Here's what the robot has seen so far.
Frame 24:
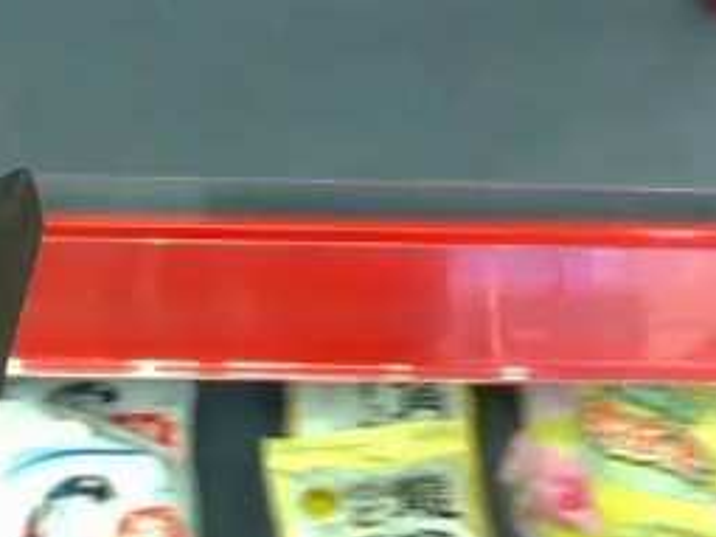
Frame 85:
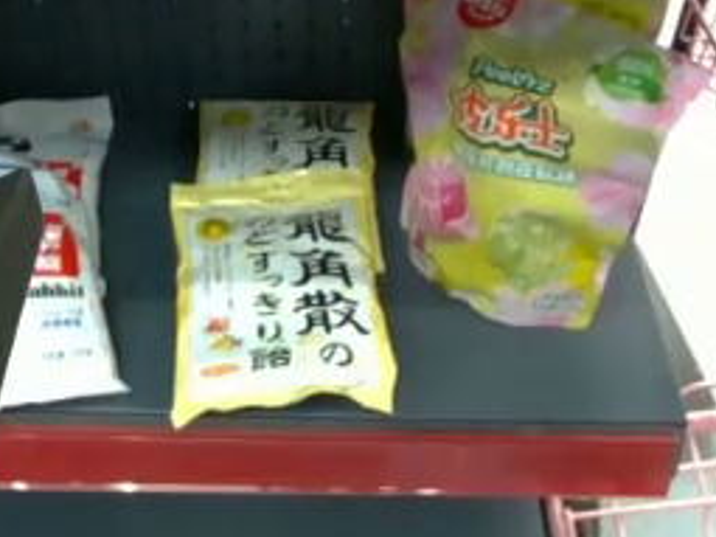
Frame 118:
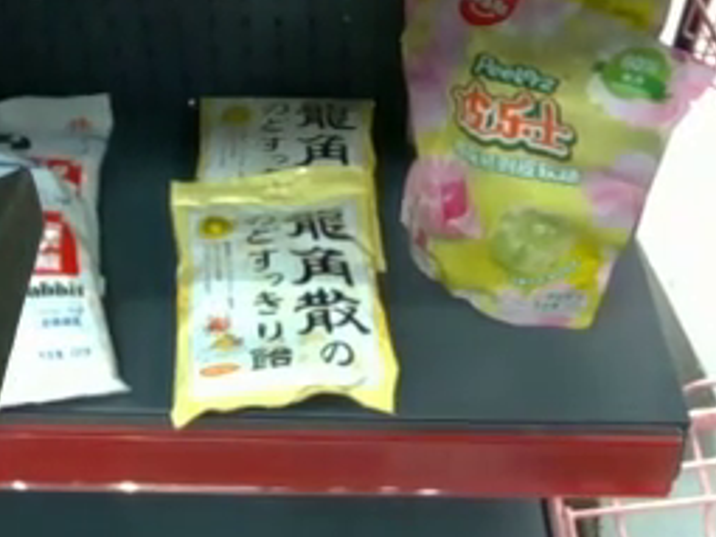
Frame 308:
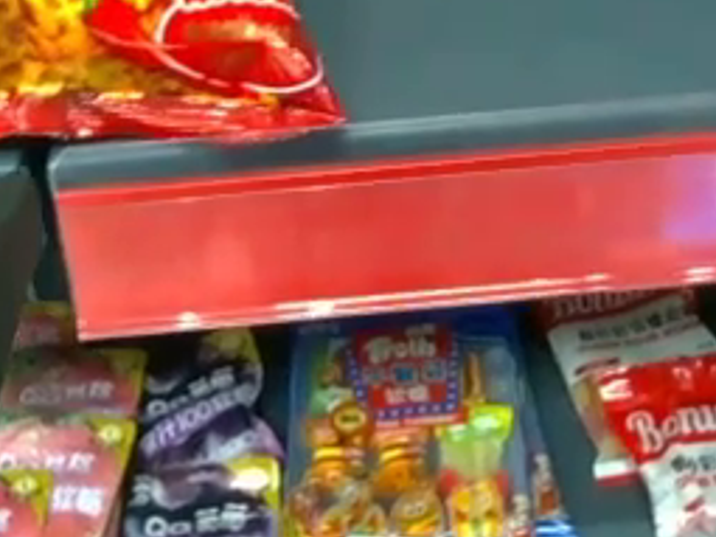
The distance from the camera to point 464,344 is 63 centimetres.
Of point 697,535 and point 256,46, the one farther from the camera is point 697,535.
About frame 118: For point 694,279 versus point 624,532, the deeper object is point 694,279.
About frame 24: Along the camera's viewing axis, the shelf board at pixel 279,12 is 26 centimetres out.
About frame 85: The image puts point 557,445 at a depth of 53 centimetres.
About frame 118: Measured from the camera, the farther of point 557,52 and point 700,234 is point 700,234.
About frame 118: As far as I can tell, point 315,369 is 51 centimetres from the camera.
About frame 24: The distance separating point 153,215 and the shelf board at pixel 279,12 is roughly 9 centimetres.
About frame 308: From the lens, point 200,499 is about 59 centimetres away.
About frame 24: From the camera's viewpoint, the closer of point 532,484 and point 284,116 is point 284,116.
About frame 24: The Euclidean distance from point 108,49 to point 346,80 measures 7 centimetres.
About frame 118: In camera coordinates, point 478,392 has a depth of 54 centimetres.
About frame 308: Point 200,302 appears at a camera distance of 23 centimetres.
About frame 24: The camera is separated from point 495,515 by 60 centimetres.
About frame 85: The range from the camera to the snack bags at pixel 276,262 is 57 centimetres.
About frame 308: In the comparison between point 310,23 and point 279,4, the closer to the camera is point 279,4.
